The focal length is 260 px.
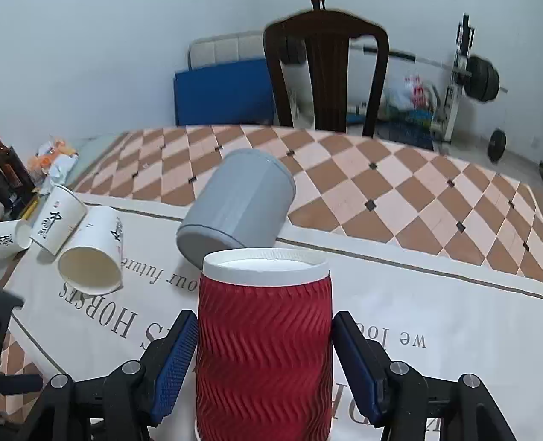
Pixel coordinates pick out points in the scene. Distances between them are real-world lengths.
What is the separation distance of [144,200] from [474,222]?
0.420m

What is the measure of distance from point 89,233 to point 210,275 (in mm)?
195

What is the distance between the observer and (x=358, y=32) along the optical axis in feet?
2.159

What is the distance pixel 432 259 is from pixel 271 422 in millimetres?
215

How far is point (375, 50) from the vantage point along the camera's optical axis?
1386 mm

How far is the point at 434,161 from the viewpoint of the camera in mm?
329

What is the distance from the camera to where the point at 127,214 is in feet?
1.014

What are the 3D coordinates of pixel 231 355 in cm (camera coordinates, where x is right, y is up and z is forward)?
(-1.5, -5.1, 8.9)

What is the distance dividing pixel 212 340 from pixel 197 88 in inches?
45.38

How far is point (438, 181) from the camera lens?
11.79 inches

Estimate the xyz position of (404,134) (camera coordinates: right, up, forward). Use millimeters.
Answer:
(820, 551, 1427)

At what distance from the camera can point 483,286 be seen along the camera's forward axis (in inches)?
7.51

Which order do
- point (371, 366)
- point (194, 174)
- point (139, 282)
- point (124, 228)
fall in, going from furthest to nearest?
point (194, 174) > point (124, 228) > point (139, 282) > point (371, 366)

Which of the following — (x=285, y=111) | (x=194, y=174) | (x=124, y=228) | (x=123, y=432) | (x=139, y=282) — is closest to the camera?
(x=123, y=432)

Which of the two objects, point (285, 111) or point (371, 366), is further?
point (285, 111)

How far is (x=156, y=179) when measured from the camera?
0.354 meters

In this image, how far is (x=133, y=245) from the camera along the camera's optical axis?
270 millimetres

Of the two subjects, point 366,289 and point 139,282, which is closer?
point 366,289

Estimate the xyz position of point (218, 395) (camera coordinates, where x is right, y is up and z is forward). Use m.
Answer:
(-0.021, -0.070, 0.087)

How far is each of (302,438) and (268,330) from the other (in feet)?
0.171

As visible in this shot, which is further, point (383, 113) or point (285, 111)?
point (383, 113)

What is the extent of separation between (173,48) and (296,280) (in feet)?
4.221

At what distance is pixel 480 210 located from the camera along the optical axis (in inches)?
10.14
